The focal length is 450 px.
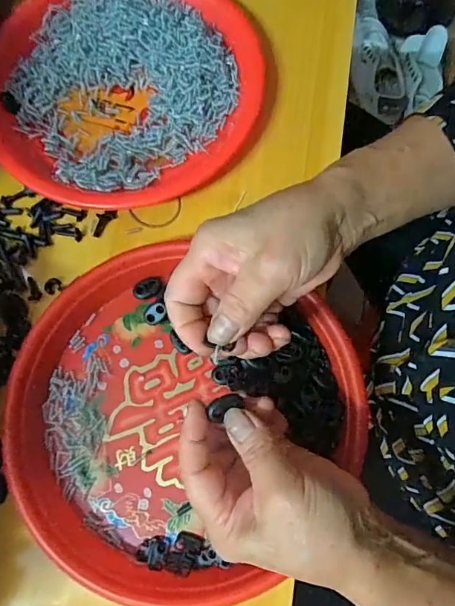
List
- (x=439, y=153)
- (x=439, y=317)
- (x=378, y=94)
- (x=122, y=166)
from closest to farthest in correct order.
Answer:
(x=439, y=317)
(x=439, y=153)
(x=122, y=166)
(x=378, y=94)

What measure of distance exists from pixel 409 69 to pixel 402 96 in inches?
2.50

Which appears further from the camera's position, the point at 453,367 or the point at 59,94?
the point at 59,94

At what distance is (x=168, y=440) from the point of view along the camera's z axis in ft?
1.049

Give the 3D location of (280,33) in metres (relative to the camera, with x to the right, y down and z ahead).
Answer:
(0.049, -0.243, 0.419)

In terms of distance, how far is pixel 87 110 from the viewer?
398 millimetres

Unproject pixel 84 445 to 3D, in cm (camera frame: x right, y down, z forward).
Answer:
(-10.1, 10.1, 32.3)

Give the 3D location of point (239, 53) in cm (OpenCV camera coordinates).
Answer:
(1.0, -20.8, 38.9)

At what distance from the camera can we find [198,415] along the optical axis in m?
0.247

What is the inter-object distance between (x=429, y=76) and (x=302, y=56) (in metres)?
0.605

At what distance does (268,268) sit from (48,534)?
0.725 feet

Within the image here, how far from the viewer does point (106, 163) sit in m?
0.378

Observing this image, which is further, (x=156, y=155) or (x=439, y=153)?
(x=156, y=155)

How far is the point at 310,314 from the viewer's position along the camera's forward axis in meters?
0.321

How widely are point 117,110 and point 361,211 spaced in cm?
24.5

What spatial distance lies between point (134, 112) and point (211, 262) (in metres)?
0.213

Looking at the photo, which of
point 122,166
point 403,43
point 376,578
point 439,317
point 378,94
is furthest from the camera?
point 403,43

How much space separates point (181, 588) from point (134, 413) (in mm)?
117

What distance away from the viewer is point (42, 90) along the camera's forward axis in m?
0.400

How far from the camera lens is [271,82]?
396 mm

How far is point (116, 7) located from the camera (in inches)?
15.82

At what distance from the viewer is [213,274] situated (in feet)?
0.838

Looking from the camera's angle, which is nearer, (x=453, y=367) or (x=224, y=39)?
(x=453, y=367)
